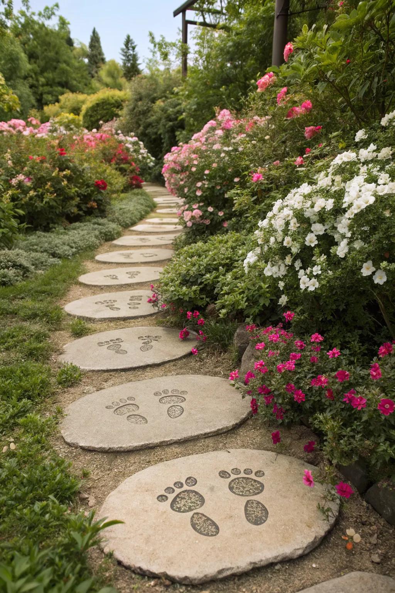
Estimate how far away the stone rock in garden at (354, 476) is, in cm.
143.2
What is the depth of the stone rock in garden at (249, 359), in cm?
213.9
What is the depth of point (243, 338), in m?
2.314
